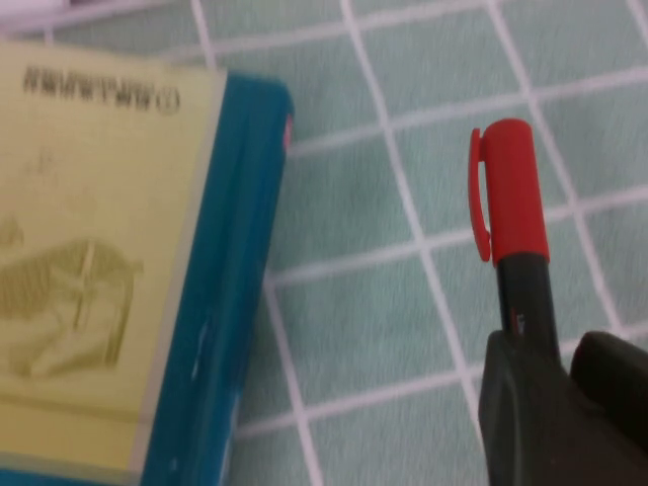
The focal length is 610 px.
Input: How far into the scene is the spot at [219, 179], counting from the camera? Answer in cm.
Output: Approx. 15.9 centimetres.
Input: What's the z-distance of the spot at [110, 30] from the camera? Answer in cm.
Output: Approx. 19.2 centimetres.
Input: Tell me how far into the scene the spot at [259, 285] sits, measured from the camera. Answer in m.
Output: Approx. 0.161 metres.
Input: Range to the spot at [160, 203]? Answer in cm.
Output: Approx. 15.6 centimetres.
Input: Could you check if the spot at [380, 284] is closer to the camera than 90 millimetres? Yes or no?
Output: No.
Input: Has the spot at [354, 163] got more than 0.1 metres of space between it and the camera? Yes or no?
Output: Yes.
